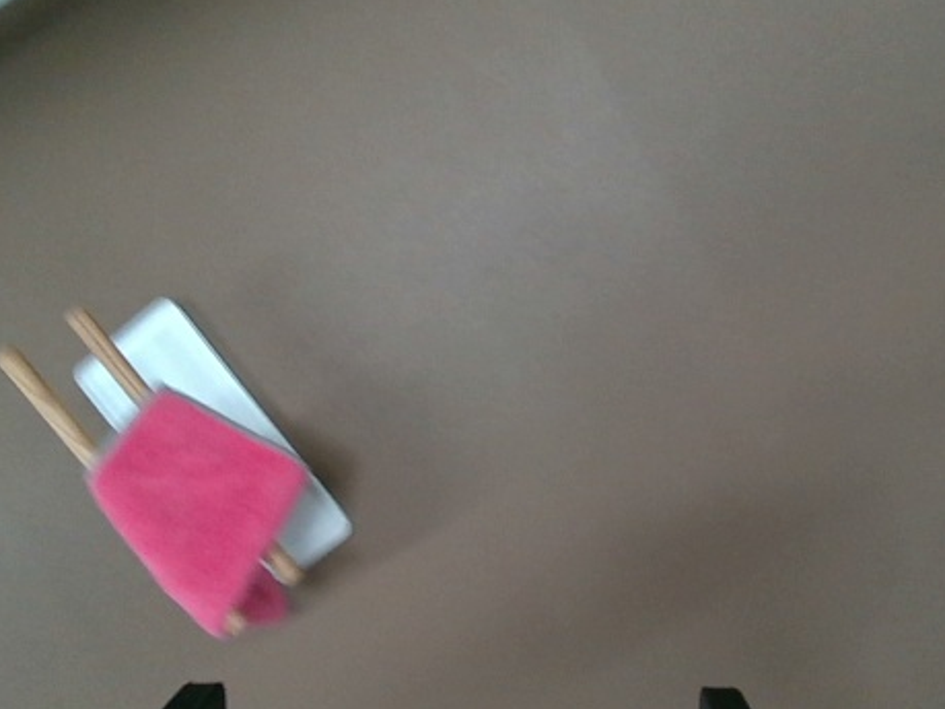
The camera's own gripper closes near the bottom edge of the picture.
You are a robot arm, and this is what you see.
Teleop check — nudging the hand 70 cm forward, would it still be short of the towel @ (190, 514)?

no

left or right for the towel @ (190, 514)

left

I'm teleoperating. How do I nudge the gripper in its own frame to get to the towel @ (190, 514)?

left: 20.9 cm, then down: 4.9 cm, then forward: 36.5 cm

